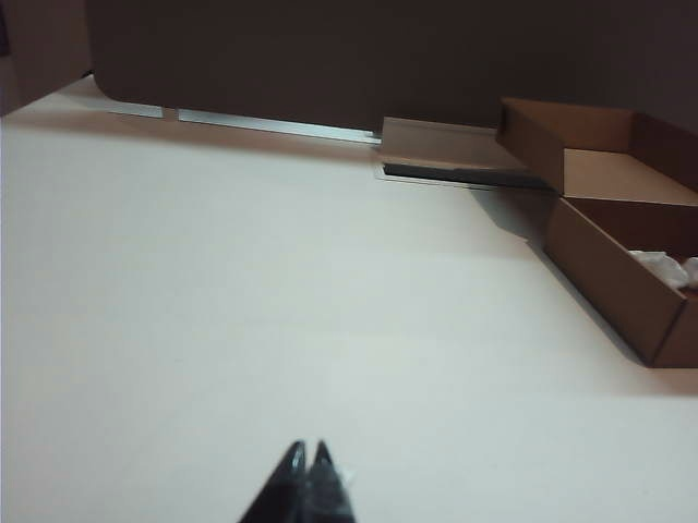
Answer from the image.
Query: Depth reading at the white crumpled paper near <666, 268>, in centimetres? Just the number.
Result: 41.5
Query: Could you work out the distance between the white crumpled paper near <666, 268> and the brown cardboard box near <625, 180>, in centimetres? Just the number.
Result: 20.1
